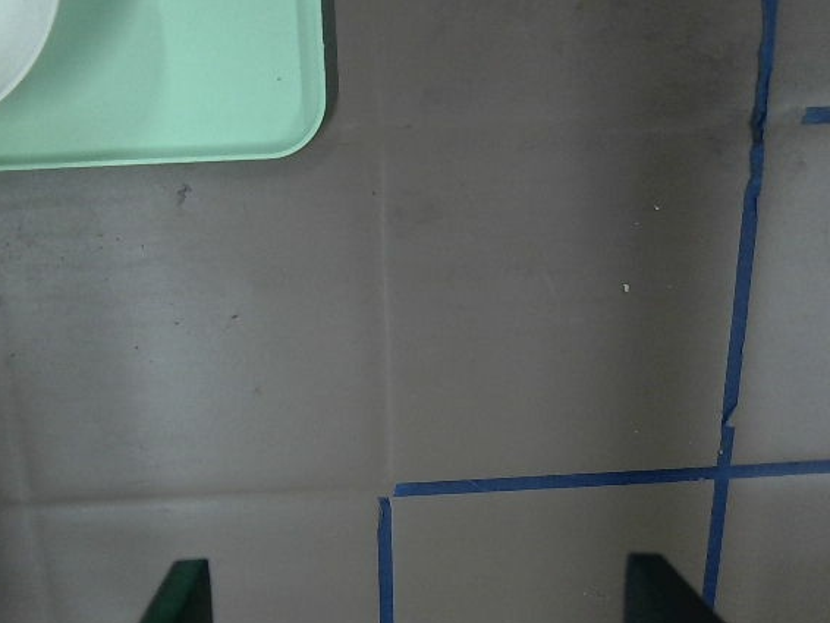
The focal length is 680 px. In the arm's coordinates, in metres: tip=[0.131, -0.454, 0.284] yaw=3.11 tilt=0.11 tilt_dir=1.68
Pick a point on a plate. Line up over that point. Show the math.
Plate: at (6, 10)
Spot straight below the gripper: (376, 330)
Gap right in the image ≈ -0.207 m
Gap up in the image ≈ 0.192 m
Image right, in the arm's axes = (cos(yaw), sin(yaw)) = (cos(3.11), sin(3.11)) = (-1.000, 0.032)
Image up, in the arm's axes = (-sin(yaw), cos(yaw)) = (-0.032, -1.000)
Move = gap right × image right + gap up × image up = -0.207 × (-1.000, 0.032) + 0.192 × (-0.032, -1.000) = (0.201, -0.199) m
Goal = tip + move = (0.131, -0.454) + (0.201, -0.199) = (0.332, -0.653) m
Length of the move = √(0.201² + (-0.199)²) = 0.283 m
Lined up to begin with (within 0.02 m)? 0.283 ≥ 0.02, so no
